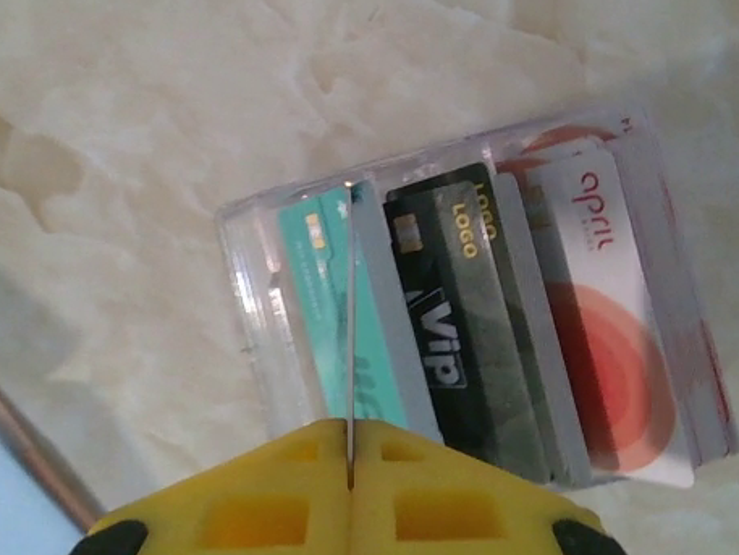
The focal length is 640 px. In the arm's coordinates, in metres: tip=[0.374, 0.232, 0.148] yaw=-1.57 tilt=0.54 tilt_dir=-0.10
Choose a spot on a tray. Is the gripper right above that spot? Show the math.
Tray: at (248, 264)
Where the gripper would land: (322, 352)
Gap right in the image ≈ -0.026 m
Gap up in the image ≈ 0.029 m
Image right, in the arm's axes = (cos(yaw), sin(yaw)) = (cos(-1.57), sin(-1.57)) = (0.001, -1.000)
Image up, in the arm's axes = (-sin(yaw), cos(yaw)) = (1.000, 0.001)
Move = gap right × image right + gap up × image up = -0.026 × (0.001, -1.000) + 0.029 × (1.000, 0.001) = (0.029, 0.026) m
New position = tip + move = (0.374, 0.232) + (0.029, 0.026) = (0.403, 0.258) m
Distance to move = √(0.029² + 0.026²) = 0.039 m
Lined up (within 0.02 m)? 0.039 ≥ 0.02, so no
